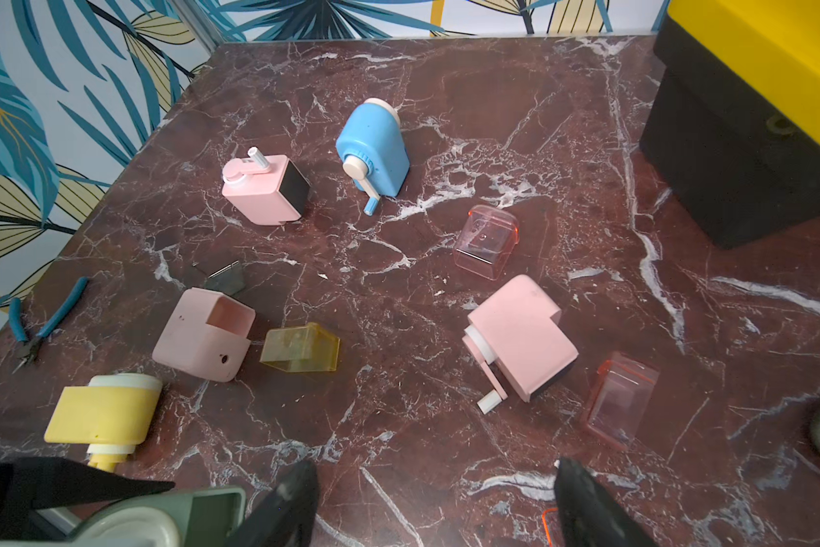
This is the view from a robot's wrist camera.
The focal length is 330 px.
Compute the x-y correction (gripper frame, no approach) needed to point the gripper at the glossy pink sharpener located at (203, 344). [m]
Move the gripper 0.226 meters to the left and 0.100 meters down.
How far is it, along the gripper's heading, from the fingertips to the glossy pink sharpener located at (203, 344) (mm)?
Roughly 199 millimeters.
